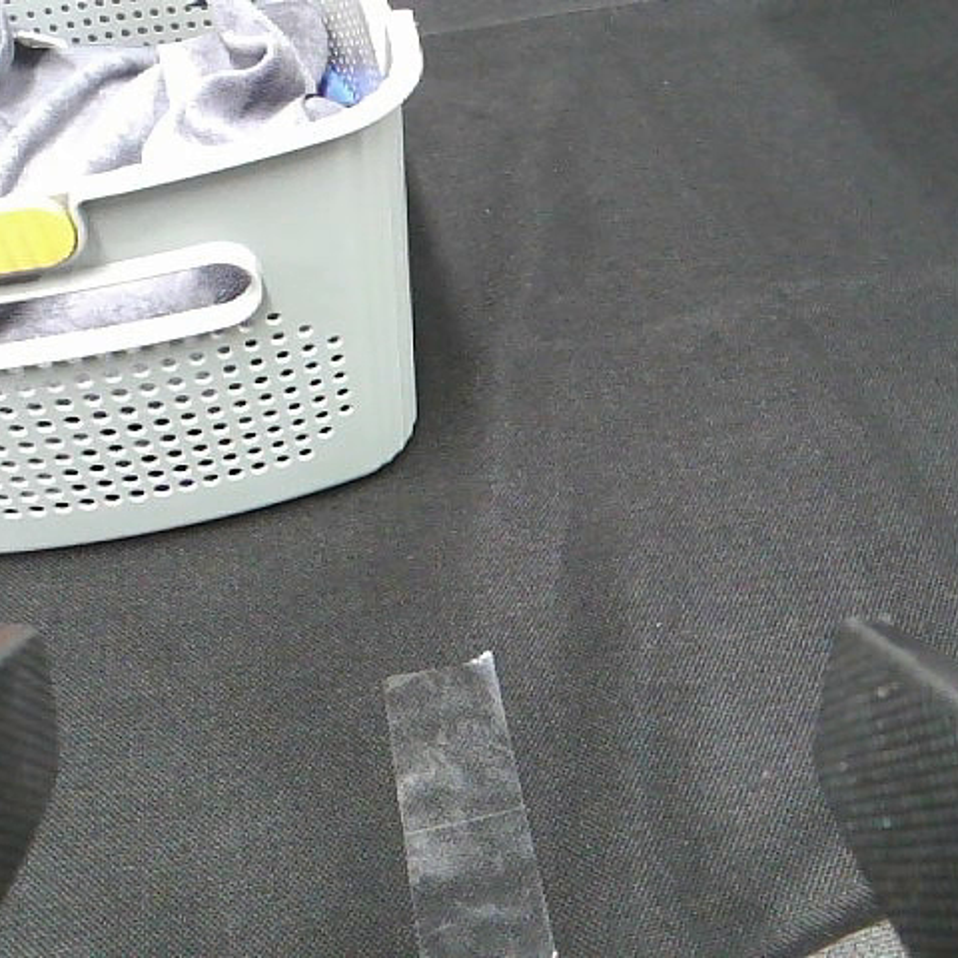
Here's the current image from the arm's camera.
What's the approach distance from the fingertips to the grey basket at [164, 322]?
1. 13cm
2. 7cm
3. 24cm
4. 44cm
3
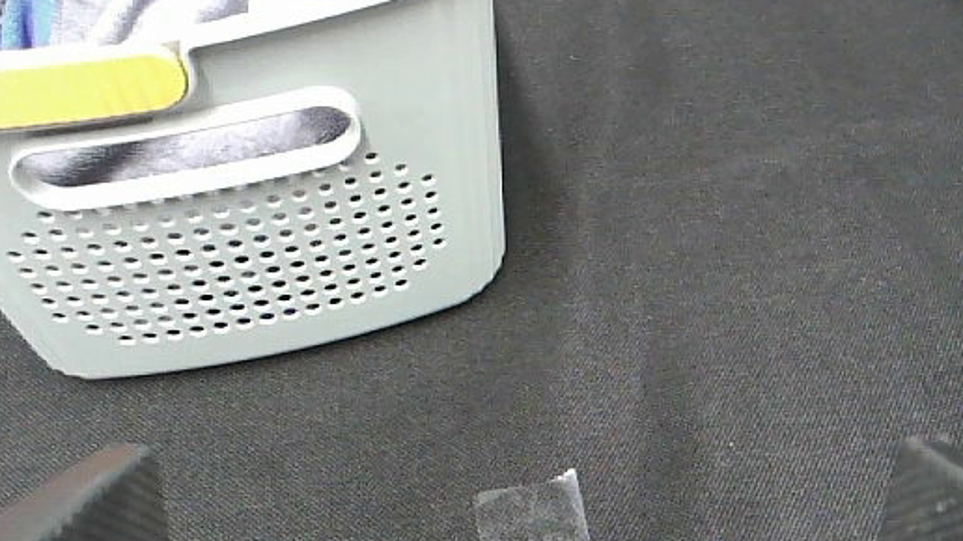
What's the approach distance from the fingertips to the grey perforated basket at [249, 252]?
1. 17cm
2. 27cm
2
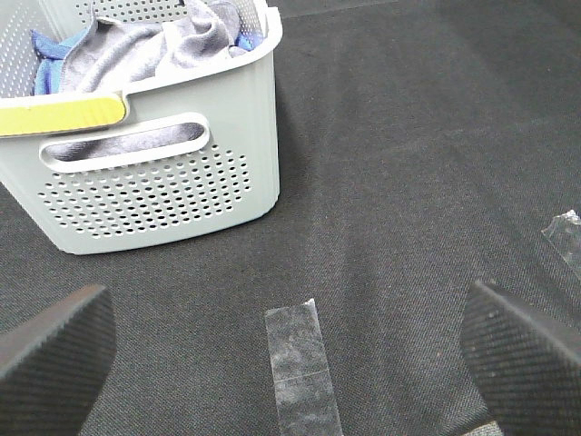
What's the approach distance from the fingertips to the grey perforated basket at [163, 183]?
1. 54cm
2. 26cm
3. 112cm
2
